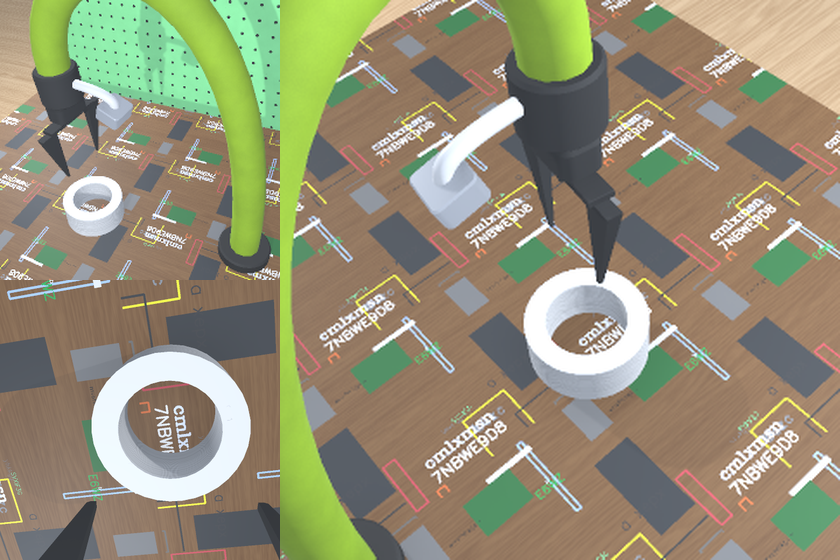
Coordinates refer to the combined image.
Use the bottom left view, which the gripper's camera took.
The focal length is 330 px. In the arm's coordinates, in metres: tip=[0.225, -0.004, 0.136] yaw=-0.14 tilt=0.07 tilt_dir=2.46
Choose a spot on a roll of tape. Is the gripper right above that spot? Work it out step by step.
Roll of tape: pixel (164, 467)
Spot straight below the gripper: (177, 410)
Error right in the image ≈ -0.009 m
Error up in the image ≈ -0.040 m
Image right, in the arm's axes = (cos(yaw), sin(yaw)) = (cos(-0.14), sin(-0.14)) = (0.990, -0.140)
Image up, in the arm's axes = (-sin(yaw), cos(yaw)) = (0.140, 0.990)
Move = error right × image right + error up × image up = -0.009 × (0.990, -0.140) + (-0.040) × (0.140, 0.990) = (-0.015, -0.038) m
Goal = tip + move = (0.225, -0.004) + (-0.015, -0.038) = (0.210, -0.042) m
Length of the move = √((-0.015)² + (-0.038)²) = 0.041 m
Lined up (within 0.02 m)? 0.041 ≥ 0.02, so no
